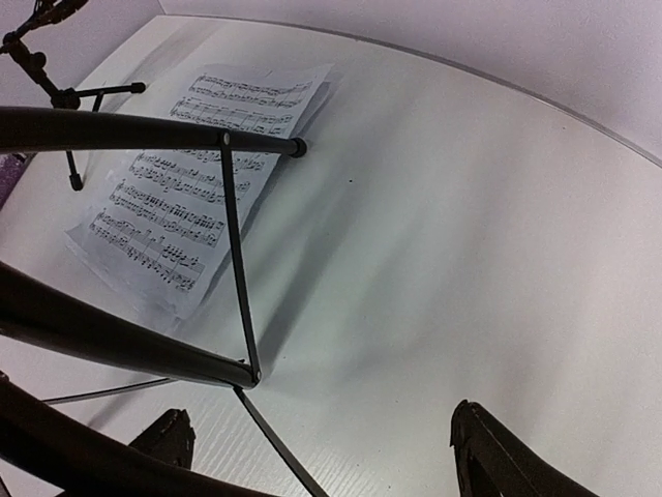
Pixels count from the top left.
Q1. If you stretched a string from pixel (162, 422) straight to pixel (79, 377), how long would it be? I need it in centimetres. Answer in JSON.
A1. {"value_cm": 28.5}

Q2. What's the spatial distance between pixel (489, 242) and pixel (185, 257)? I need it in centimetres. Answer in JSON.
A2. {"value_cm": 26.0}

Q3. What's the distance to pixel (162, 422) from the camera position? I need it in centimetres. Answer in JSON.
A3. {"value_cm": 8.0}

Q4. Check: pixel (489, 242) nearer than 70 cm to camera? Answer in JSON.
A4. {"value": true}

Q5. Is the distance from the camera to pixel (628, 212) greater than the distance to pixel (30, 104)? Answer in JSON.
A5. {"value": false}

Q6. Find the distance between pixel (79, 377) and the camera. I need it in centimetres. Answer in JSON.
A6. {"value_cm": 27.3}

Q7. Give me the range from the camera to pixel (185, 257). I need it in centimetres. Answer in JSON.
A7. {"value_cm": 30.4}

